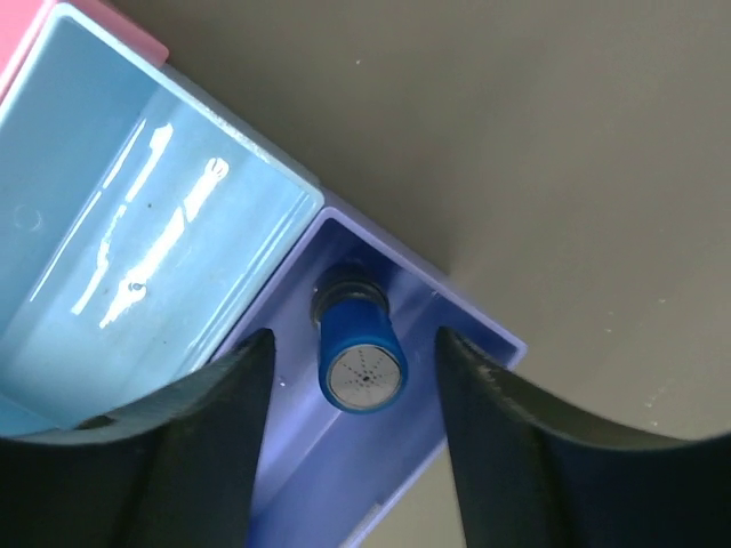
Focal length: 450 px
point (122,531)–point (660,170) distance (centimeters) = 22.6
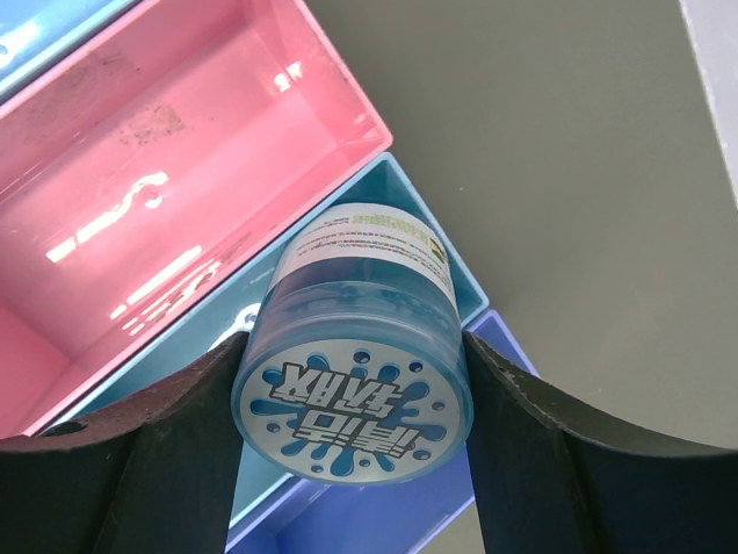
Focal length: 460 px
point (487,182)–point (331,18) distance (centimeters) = 11.3
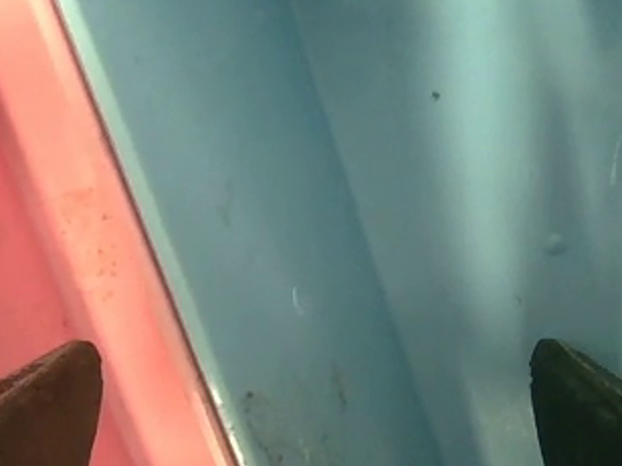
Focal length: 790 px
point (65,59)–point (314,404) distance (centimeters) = 5.9
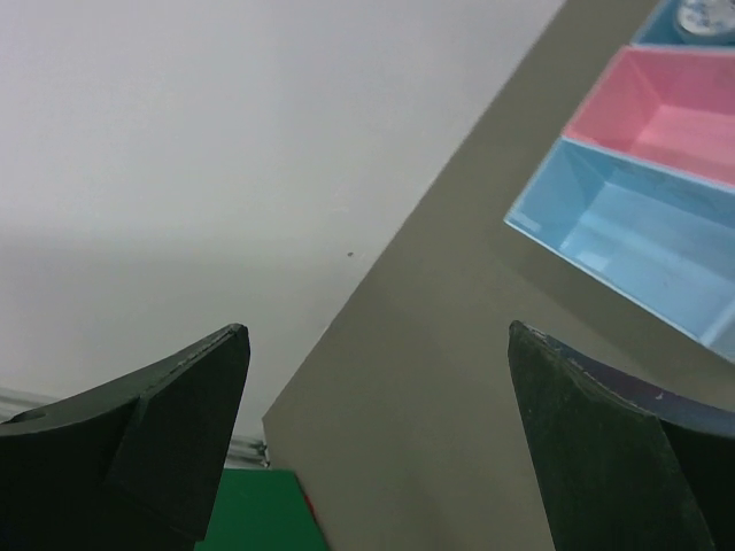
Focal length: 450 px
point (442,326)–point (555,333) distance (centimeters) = 12.2
